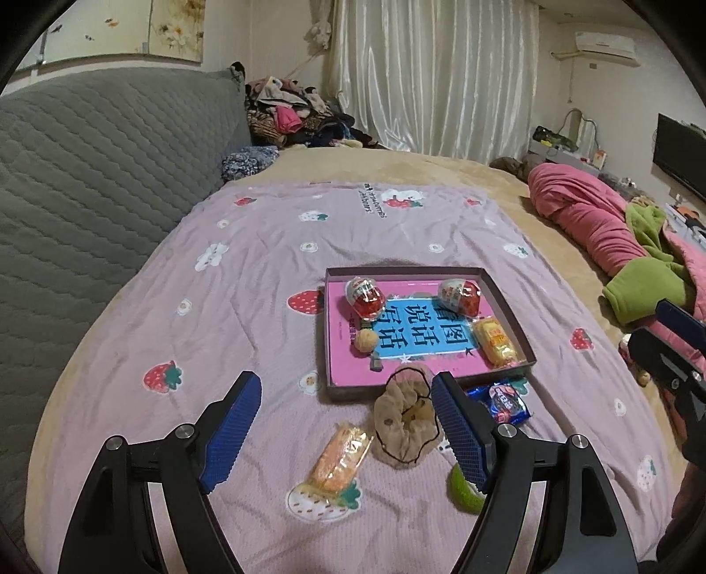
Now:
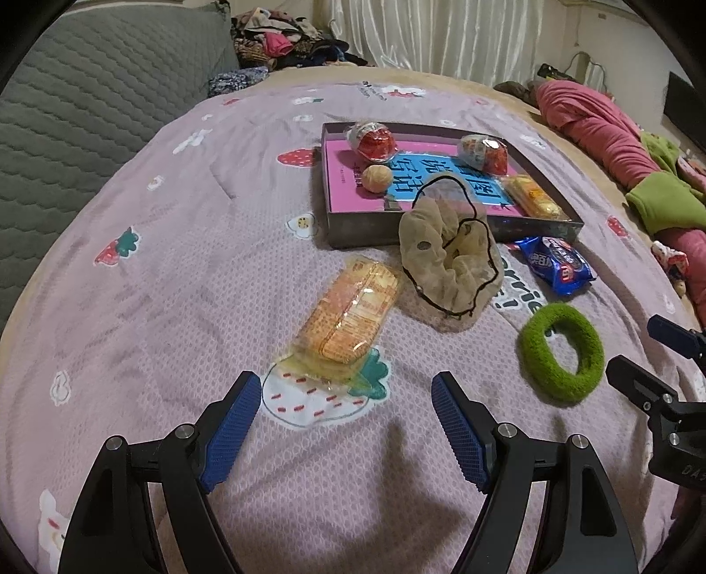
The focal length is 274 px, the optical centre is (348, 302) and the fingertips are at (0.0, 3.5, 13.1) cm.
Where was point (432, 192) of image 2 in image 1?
[399, 378]
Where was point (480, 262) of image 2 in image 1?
[428, 425]
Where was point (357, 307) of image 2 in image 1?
[344, 462]
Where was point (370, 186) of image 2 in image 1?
[361, 349]
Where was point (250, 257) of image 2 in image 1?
[275, 413]
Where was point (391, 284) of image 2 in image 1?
[365, 444]
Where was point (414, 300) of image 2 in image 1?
[381, 451]
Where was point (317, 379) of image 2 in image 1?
[319, 496]
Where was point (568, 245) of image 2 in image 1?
[512, 390]
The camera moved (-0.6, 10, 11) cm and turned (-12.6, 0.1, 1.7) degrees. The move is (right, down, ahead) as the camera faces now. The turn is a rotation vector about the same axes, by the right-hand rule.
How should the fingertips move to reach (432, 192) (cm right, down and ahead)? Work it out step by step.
Same point in image 1: (399, 378)
Lens distortion: too large to triangulate
Depth by eye ≈ 18.8 cm
Right of the camera ≈ 6.3 cm
Down from the camera ≈ -8.3 cm
From the fingertips = (right, down, depth) - fingertips = (6.3, -8.3, 18.8) - (0.0, 3.5, 13.1) = (6.3, -11.8, 5.7) cm
If I closed now, would that point be between the fingertips? no
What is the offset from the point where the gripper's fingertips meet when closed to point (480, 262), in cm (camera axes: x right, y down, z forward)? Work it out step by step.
Same point in image 1: (428, 425)
Lens distortion: too large to triangulate
Depth by eye ≈ 18.1 cm
Right of the camera ≈ 9.6 cm
Down from the camera ≈ -2.9 cm
From the fingertips = (right, down, depth) - fingertips = (9.6, -2.9, 18.1) - (0.0, 3.5, 13.1) = (9.6, -6.4, 5.0) cm
If I closed now, would that point be between the fingertips? no
